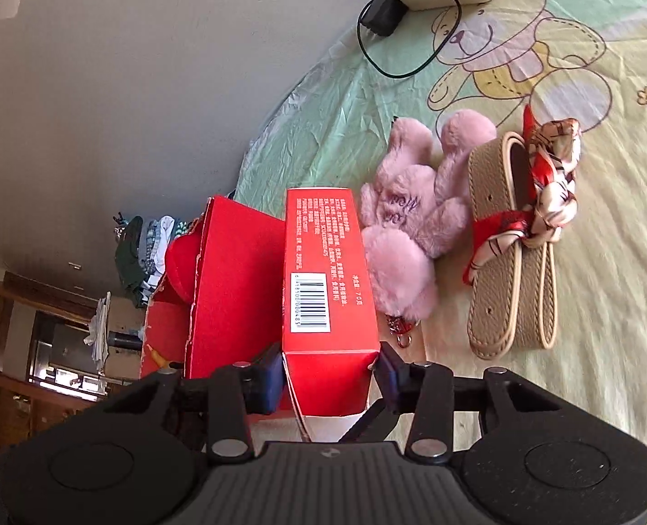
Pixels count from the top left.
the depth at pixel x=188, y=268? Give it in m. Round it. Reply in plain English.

Pixel x=188, y=268 lies at roughly 0.32m from the camera.

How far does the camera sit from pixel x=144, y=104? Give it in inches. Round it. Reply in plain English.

The camera sees pixel x=144, y=104 at a depth of 24in.

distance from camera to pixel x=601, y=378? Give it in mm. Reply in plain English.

The estimated depth of pixel x=601, y=378 from the camera is 119mm.

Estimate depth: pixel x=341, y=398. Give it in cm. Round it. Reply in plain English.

Pixel x=341, y=398 has a depth from the camera of 13cm.

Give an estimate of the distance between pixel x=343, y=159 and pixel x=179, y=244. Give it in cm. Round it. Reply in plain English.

The actual distance between pixel x=343, y=159 and pixel x=179, y=244 is close to 20cm.

